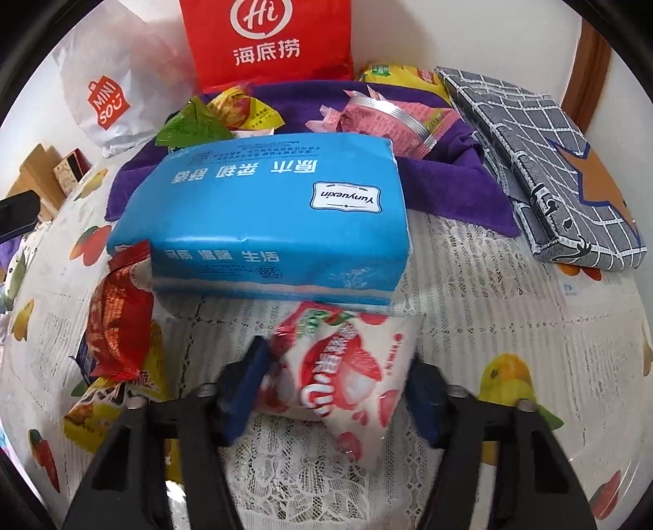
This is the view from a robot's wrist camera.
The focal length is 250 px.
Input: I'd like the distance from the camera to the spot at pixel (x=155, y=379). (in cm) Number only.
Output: 8.8
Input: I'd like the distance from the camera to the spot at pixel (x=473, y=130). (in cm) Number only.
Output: 22.6
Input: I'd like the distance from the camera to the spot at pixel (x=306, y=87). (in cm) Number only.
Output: 26.1
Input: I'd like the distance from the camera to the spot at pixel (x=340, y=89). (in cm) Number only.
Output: 25.7
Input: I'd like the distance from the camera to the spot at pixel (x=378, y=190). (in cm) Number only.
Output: 9.8
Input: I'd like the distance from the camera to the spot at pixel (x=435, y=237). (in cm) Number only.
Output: 15.8
